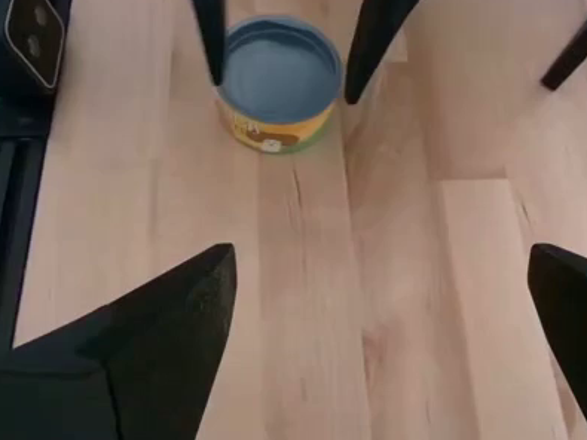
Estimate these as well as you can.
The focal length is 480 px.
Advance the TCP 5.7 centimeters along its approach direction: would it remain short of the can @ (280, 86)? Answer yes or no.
yes
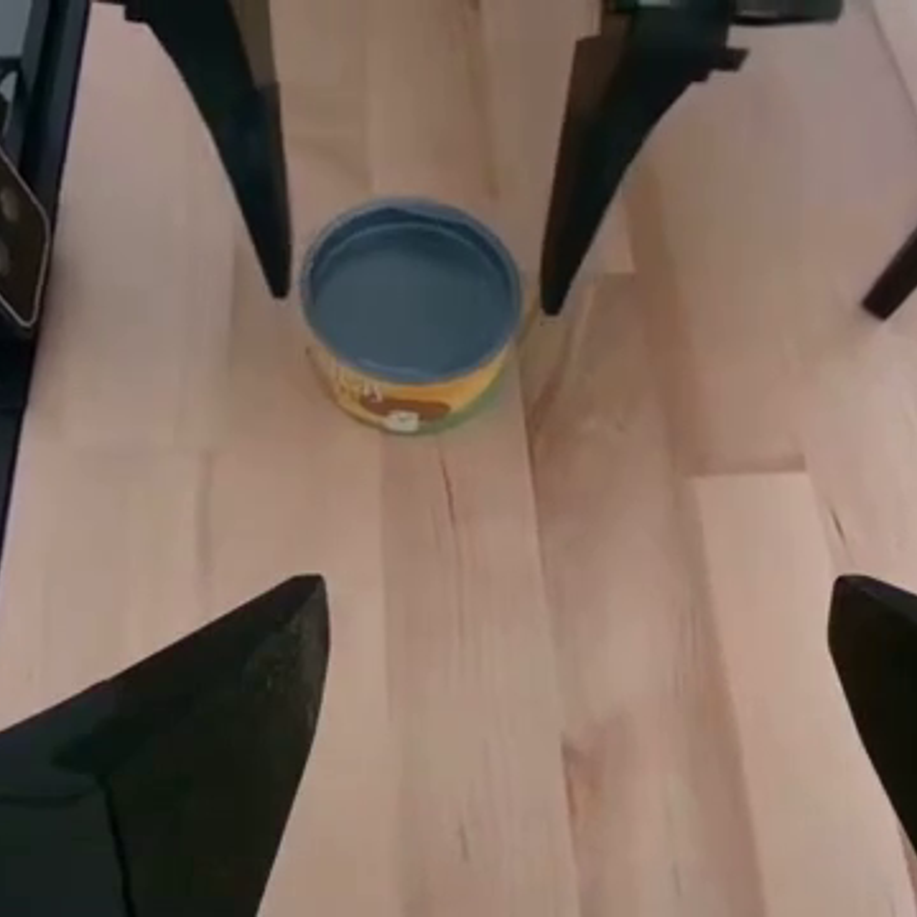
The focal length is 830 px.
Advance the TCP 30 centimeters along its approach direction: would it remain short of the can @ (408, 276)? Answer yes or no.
no
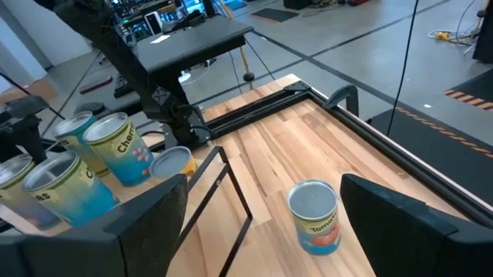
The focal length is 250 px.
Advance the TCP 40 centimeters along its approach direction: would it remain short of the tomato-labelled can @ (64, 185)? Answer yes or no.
no
